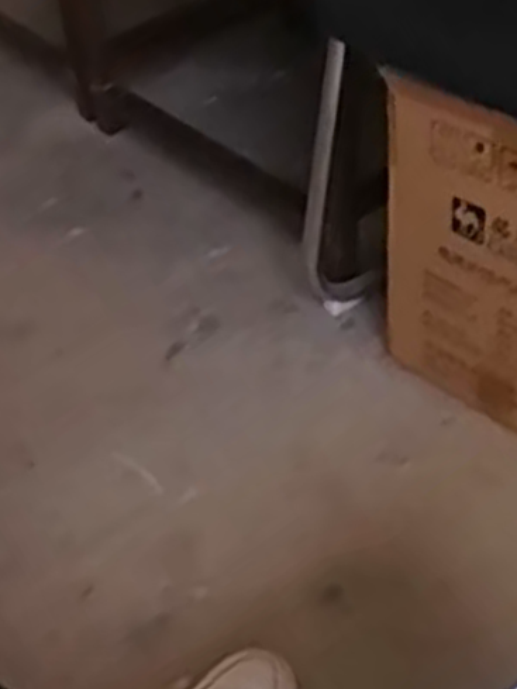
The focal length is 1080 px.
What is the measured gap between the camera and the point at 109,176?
1.631 meters

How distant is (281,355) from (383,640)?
417 millimetres

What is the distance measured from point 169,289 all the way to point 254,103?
52.2cm

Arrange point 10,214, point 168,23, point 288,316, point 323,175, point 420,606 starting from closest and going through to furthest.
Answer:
1. point 420,606
2. point 323,175
3. point 288,316
4. point 10,214
5. point 168,23

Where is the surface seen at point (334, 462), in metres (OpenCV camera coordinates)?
(0.079, 0.124, 1.144)

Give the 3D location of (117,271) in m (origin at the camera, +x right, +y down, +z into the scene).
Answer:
(-0.188, -0.098, 1.437)

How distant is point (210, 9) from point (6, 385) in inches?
31.91

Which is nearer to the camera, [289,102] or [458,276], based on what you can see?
[458,276]

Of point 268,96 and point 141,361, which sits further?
point 268,96

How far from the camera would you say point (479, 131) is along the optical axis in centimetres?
97.1

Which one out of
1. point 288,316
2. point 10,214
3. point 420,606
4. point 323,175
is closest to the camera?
point 420,606

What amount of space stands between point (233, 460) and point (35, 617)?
0.874ft

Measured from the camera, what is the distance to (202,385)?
126.7 cm

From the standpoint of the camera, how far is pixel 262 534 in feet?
3.513

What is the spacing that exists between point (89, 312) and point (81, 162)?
38.8 centimetres

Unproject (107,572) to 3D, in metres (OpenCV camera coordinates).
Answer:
(-0.147, 0.222, 1.061)

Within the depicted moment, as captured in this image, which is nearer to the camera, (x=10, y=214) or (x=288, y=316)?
(x=288, y=316)

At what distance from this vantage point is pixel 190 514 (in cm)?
110.3

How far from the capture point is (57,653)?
3.251 feet

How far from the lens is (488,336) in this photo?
1089 mm

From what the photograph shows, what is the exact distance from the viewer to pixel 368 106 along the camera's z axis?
119.7 centimetres

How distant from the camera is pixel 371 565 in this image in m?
1.037

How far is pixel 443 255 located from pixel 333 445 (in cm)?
23.3
